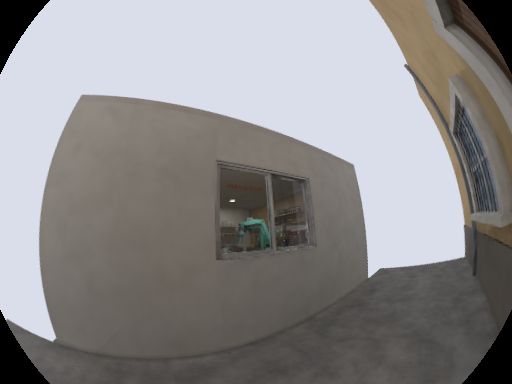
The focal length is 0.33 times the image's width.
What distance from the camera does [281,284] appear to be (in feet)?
5.627

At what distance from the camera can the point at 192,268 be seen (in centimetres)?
130.5

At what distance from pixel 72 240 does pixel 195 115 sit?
5.876ft

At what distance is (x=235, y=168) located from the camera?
6.056ft

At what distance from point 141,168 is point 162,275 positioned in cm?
95.3

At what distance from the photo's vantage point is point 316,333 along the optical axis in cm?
134.8

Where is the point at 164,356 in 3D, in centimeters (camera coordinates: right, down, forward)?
(-83.9, 150.9, 85.9)

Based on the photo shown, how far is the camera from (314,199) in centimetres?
236.4

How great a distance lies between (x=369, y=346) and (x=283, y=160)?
2.408 meters

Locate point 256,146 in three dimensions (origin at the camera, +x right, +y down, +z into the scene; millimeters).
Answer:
(6, -562, 2044)

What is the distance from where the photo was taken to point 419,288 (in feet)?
4.709

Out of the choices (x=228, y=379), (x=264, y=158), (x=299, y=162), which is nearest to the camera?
(x=228, y=379)

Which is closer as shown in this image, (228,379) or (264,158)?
(228,379)

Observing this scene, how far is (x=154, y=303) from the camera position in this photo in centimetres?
103.0

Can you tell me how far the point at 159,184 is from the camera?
134.3cm

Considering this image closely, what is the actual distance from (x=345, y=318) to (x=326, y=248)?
1.073m

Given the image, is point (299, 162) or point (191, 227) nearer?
point (191, 227)

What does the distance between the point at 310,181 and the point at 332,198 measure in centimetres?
57.8

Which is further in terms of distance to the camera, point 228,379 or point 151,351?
point 151,351

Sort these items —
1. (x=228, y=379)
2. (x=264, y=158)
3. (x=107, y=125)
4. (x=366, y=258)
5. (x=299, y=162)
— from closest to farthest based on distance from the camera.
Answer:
(x=228, y=379) < (x=107, y=125) < (x=264, y=158) < (x=299, y=162) < (x=366, y=258)

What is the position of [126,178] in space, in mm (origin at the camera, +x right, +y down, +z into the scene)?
(-1136, -118, 1185)

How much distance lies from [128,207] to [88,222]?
420 mm

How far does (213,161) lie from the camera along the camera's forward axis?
1.687m
